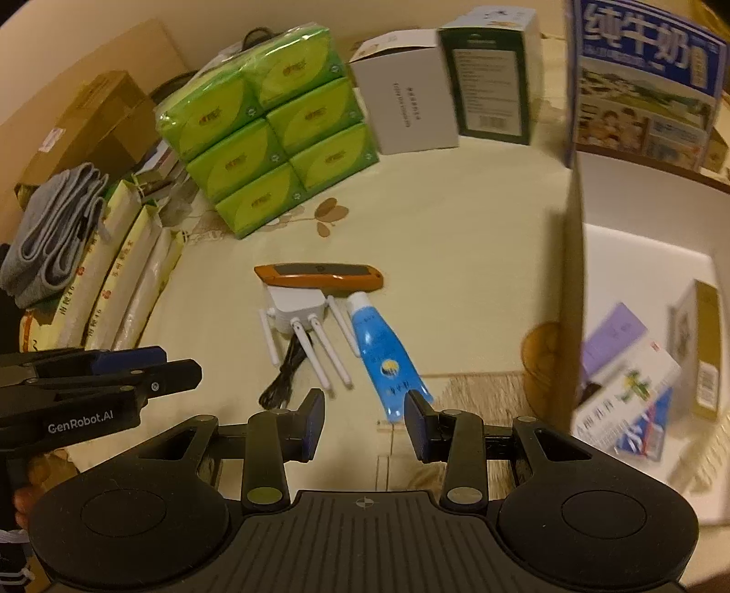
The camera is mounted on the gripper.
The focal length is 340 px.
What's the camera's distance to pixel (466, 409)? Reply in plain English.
29.6 cm or so.
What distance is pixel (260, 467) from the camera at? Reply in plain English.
Roughly 6.7 cm from the viewpoint.
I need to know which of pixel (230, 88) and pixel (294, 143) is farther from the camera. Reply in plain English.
Probably pixel (294, 143).
